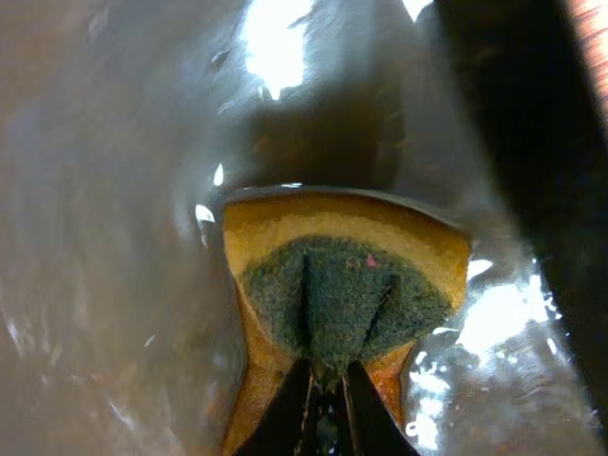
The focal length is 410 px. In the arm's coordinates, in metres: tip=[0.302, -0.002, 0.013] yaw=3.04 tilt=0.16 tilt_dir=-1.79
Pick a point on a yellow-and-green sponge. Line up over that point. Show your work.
Yellow-and-green sponge: pixel (342, 274)
Going straight down, the gripper lands at: (324, 337)
Offset right in the image: about 0.004 m
Offset up in the image: about 0.024 m
Image right, in the arm's axes = (cos(yaw), sin(yaw)) = (cos(3.04), sin(3.04)) = (-0.995, 0.101)
Image up, in the arm's axes = (-sin(yaw), cos(yaw)) = (-0.101, -0.995)
Move = offset right * image right + offset up * image up = 0.004 * (-0.995, 0.101) + 0.024 * (-0.101, -0.995) = (-0.006, -0.023) m
New position = tip + move = (0.302, -0.002) + (-0.006, -0.023) = (0.296, -0.025) m
Distance to move = sqrt((-0.006)^2 + (-0.023)^2) = 0.024 m
Lined up before the move (within 0.02 m)? 0.024 >= 0.02, so no
